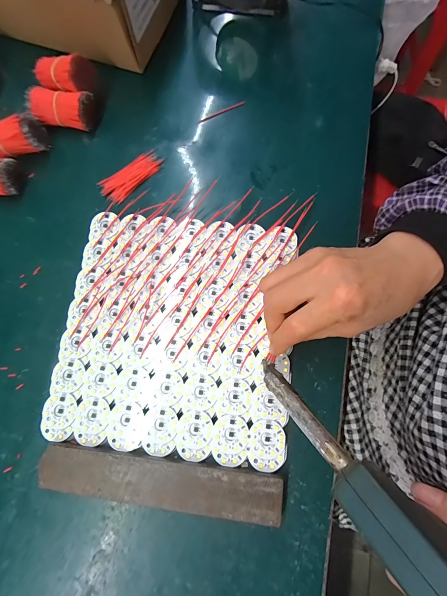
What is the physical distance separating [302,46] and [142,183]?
27.7cm

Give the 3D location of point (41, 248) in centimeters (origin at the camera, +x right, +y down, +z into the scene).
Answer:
(-19.6, -5.4, 31.7)

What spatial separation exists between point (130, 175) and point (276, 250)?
0.187 metres

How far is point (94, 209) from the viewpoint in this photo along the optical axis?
32.4 cm

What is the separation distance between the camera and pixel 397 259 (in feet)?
0.714

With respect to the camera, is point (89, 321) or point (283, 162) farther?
point (283, 162)

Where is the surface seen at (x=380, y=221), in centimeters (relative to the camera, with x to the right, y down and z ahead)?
(15.1, -7.4, 28.2)

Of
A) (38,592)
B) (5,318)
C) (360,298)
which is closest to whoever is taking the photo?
(360,298)

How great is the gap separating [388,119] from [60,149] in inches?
20.92

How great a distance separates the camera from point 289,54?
38.2 centimetres

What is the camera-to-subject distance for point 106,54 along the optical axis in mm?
359

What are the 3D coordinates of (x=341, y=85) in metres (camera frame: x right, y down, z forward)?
(0.143, -0.256, 0.354)

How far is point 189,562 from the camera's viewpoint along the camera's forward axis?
0.238m

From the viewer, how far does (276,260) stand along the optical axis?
291 mm

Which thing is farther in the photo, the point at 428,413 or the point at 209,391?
the point at 209,391

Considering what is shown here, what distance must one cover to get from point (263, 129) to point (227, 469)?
355 millimetres

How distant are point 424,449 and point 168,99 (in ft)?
1.454

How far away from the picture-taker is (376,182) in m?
0.568

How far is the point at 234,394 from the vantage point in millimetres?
262

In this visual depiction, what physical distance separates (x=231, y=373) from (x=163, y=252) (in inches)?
5.42

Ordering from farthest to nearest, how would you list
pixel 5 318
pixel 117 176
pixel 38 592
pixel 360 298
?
1. pixel 117 176
2. pixel 5 318
3. pixel 38 592
4. pixel 360 298

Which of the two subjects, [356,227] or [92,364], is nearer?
[92,364]

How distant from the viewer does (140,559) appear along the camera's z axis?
238mm
